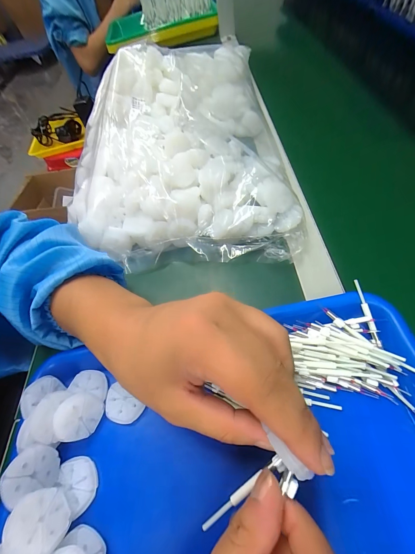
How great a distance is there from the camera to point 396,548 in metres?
0.166

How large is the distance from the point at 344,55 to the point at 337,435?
3.880 ft

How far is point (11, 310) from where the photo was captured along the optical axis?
0.214 metres

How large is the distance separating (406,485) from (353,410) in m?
0.054

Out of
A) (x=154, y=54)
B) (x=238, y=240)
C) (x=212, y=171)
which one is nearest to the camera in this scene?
(x=238, y=240)

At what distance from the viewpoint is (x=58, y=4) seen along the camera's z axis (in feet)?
2.153

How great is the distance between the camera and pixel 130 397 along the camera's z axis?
227 millimetres

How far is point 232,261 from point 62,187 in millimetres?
840

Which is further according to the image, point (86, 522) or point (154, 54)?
point (154, 54)

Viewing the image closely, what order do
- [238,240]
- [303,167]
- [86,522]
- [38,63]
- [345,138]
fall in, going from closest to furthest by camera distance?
[86,522], [238,240], [345,138], [303,167], [38,63]

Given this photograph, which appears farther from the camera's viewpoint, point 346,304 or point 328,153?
point 328,153

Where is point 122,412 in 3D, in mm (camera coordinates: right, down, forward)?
(-75, 118, 220)

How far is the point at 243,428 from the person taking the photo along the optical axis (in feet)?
0.461

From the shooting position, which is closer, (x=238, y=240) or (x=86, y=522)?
(x=86, y=522)

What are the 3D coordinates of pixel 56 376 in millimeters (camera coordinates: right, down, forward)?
(-143, 94, 238)

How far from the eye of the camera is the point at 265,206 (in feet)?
0.987

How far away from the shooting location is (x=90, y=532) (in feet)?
0.596

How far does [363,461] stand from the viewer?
0.191 meters

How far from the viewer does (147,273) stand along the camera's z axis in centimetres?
31.8

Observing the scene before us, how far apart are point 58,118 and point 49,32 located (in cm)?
23.1

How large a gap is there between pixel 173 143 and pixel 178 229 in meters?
0.154

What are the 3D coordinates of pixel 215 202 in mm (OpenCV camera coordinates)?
(10, -92, 311)

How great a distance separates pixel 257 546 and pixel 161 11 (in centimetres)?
98.0
